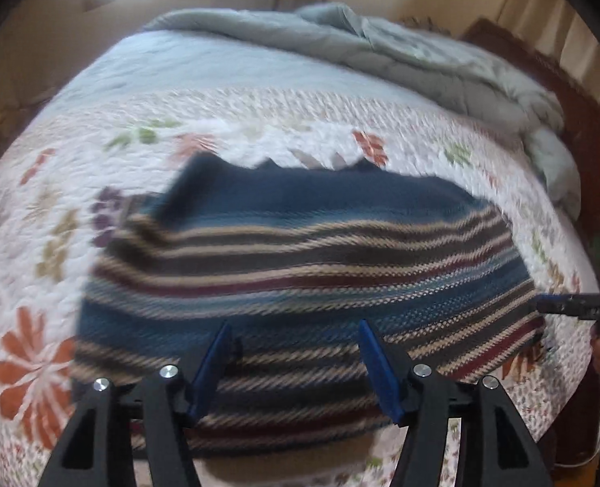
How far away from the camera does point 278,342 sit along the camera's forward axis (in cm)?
14.8

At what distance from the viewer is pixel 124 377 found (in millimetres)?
116

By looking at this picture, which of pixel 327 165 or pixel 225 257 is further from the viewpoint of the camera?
pixel 327 165

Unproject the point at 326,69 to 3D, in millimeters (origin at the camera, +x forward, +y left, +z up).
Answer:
(609, -82, 520)

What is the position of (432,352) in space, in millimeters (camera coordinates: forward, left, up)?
(159, -104, -82)

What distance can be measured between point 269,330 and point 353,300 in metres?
0.06

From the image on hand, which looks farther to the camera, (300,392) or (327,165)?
(327,165)

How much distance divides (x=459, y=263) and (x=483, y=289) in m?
0.04

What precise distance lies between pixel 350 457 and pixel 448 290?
0.17 m

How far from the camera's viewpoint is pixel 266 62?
587 millimetres

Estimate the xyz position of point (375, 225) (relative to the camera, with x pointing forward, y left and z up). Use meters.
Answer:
(0.212, -0.067, 0.016)

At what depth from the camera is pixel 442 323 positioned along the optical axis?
0.17 metres

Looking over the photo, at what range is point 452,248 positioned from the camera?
0.23 meters

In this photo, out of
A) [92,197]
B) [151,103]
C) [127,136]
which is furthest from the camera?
[151,103]

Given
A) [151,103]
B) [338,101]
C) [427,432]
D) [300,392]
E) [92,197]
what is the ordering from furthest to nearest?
[338,101]
[151,103]
[92,197]
[300,392]
[427,432]

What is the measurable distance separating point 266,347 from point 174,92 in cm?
53.8

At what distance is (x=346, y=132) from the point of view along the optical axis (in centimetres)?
39.4

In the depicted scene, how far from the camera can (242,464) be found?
122 mm

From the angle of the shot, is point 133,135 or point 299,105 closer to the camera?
point 133,135

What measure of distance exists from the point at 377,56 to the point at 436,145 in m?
0.42

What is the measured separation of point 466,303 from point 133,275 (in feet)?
0.94

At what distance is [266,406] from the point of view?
13.2cm

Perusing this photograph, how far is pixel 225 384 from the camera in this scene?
0.431ft
